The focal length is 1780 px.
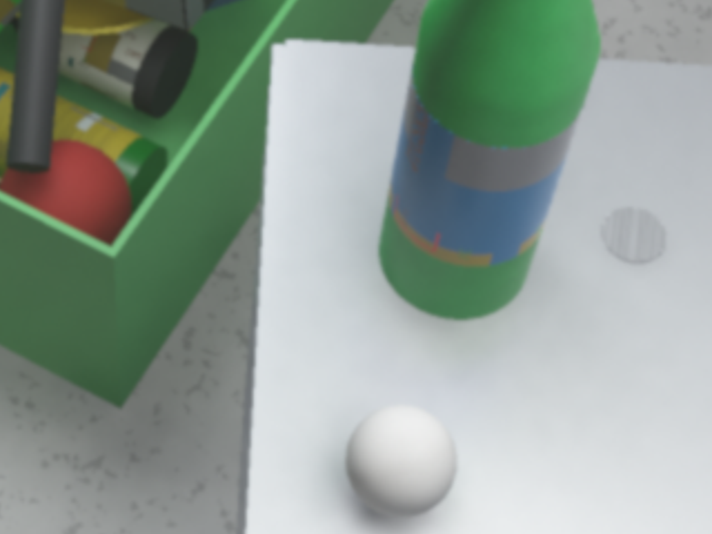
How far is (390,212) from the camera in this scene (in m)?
0.67

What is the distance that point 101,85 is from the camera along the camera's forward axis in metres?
1.12

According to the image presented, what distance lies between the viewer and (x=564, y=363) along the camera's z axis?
0.69 m

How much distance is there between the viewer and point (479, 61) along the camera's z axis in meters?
0.57

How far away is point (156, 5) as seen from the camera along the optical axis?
104.3cm
